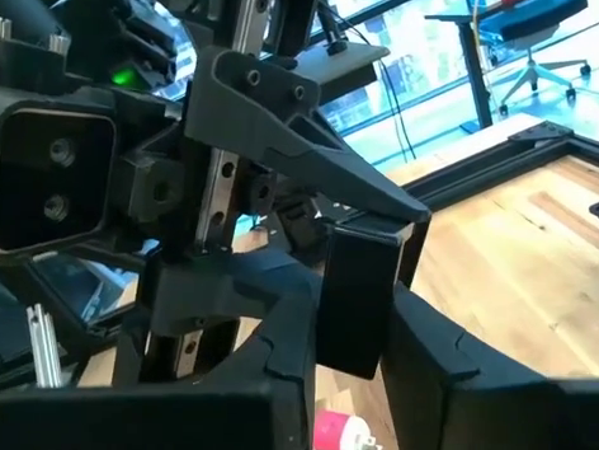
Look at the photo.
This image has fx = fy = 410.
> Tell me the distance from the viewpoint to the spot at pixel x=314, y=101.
6.3 inches
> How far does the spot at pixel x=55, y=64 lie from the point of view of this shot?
5.1 inches
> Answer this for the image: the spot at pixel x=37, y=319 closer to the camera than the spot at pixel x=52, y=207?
no
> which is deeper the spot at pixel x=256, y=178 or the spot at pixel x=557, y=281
the spot at pixel x=557, y=281
